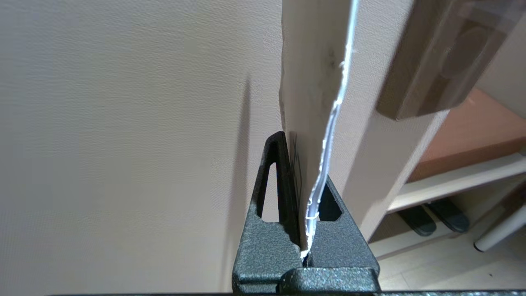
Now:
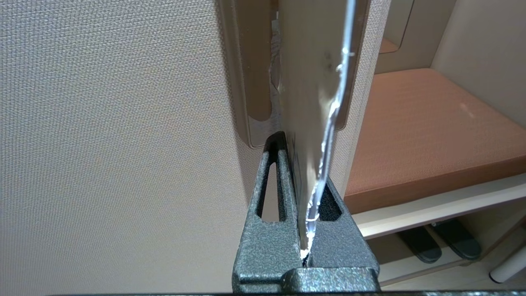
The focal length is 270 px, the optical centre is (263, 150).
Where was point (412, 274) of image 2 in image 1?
[410, 246]
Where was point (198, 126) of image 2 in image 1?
[347, 105]
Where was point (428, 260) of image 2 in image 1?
[425, 233]
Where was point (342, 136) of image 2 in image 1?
[437, 116]
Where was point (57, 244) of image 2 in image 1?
[191, 215]
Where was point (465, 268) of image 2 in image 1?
[453, 240]
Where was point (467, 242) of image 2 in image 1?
[457, 217]
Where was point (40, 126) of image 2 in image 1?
[237, 102]
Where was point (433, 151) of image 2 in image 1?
[443, 134]
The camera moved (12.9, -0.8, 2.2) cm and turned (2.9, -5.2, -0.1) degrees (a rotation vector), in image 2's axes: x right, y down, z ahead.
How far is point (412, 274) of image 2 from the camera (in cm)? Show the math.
Same point in image 1: (410, 246)
Lens distortion: small
Without the rotation = (410, 246) rotated by (-2.9, 5.2, 0.1) degrees = (447, 268)
Parallax in x = 447 - 412 = 35 px
Pixels from centre = 447 - 263 = 184 px
Depth = (focal length * move right - pixels from centre * move ahead) / parallax = (270 * 12.9 - 184 * 2.2) / 35 = (3483 - 404.8) / 35 = 3078.2 / 35 = 87.9 cm
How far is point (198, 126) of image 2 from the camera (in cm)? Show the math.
Same point in image 1: (347, 105)
Lens distortion: small
Without the rotation = (347, 105) rotated by (-2.9, 5.2, 0.1) degrees = (374, 118)
Parallax in x = 374 - 198 = 176 px
Pixels from centre = 374 - 263 = 111 px
Depth = (focal length * move right - pixels from centre * move ahead) / parallax = (270 * 12.9 - 111 * 2.2) / 176 = (3483 - 244.2) / 176 = 3238.8 / 176 = 18.4 cm
